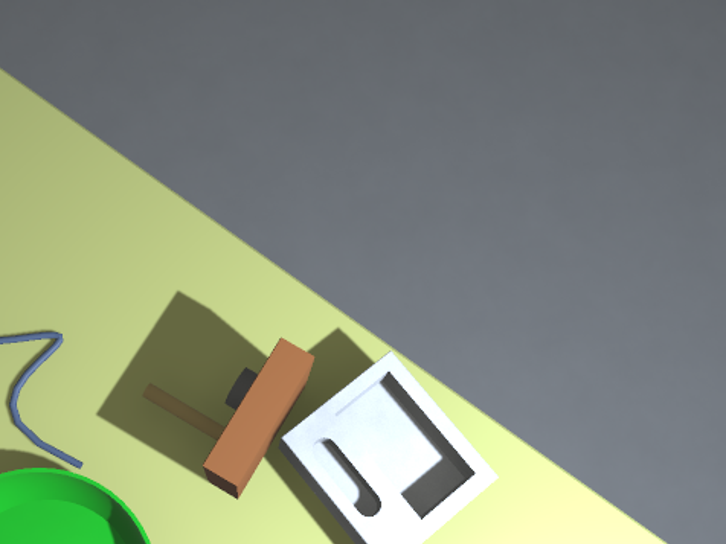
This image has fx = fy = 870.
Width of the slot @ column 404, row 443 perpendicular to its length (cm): 4.4 centimetres
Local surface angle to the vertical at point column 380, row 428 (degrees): 90 deg
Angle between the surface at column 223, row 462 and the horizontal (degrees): 0 deg
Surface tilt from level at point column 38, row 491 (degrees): 61 deg
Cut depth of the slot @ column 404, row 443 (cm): 2.6 centimetres
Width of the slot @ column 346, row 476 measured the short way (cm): 1.5 centimetres
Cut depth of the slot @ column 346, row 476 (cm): 1.7 centimetres
